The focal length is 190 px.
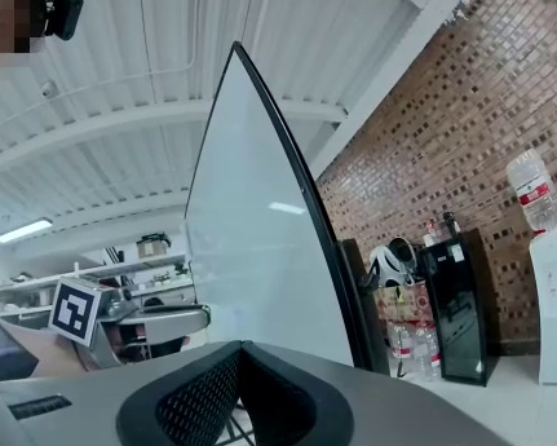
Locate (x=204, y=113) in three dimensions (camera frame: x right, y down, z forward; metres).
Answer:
(-0.678, -1.095, 1.708)

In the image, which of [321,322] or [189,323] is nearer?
[189,323]

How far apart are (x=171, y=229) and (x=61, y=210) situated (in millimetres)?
1930

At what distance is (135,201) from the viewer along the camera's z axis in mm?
2621

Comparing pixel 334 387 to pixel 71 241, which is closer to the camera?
pixel 334 387

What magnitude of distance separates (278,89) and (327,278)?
7.359 feet

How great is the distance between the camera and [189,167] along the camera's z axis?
8.291 ft

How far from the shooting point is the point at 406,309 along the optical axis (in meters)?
1.52

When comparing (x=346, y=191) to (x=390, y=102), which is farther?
(x=346, y=191)

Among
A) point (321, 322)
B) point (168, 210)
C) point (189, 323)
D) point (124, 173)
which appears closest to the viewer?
point (189, 323)

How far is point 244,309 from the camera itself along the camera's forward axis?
1.693 feet

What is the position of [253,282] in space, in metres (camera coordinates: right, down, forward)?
(-0.057, 0.144, 0.457)

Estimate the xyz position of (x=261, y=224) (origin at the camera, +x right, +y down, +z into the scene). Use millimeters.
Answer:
(-35, 2, 409)

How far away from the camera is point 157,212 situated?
2919 mm

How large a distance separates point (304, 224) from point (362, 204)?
2.35 metres

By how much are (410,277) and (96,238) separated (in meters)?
4.22

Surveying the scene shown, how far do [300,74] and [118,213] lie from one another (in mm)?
3224

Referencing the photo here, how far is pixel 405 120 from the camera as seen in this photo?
170.8 centimetres

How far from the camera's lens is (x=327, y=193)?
300.9 cm

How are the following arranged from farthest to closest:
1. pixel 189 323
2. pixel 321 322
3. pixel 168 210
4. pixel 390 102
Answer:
1. pixel 168 210
2. pixel 390 102
3. pixel 321 322
4. pixel 189 323

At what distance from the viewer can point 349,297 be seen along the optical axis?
0.23 meters

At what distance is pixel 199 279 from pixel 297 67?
212.2 centimetres

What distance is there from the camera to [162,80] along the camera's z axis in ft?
4.43
